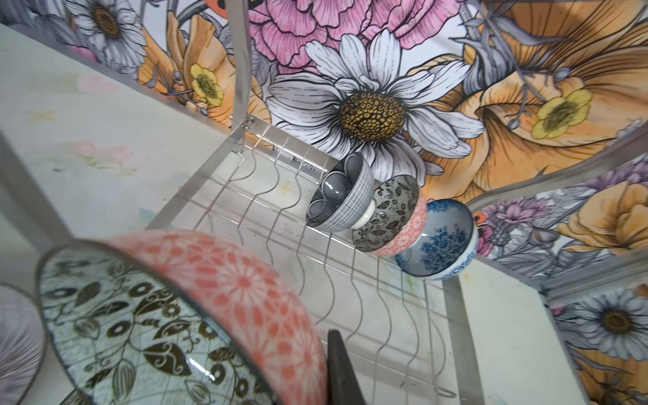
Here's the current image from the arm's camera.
(1) Is the bowl at 158,315 nearer the camera than the spot at 481,66 is? Write 1 for yes and 0 for no.
Solution: 1
(2) Which has the lower depth value, the spot at 187,185 or the spot at 75,59? Tell me briefly.
Solution: Should be the spot at 187,185.
(3) How far from the camera would you say the spot at 162,386 is? Tell me briefly.
Solution: The depth is 0.117 m.
(4) Where along the depth axis is the spot at 172,70, counting from the camera? Tell me briefly.
Solution: The camera is 0.396 m from the spot at 172,70.
(5) Please tell me the depth of the spot at 144,348 as seen from the camera. Tell me briefly.
Solution: The depth is 0.114 m.
(6) Report the depth value at the spot at 314,156. Tell me briefly.
Solution: About 0.376 m.
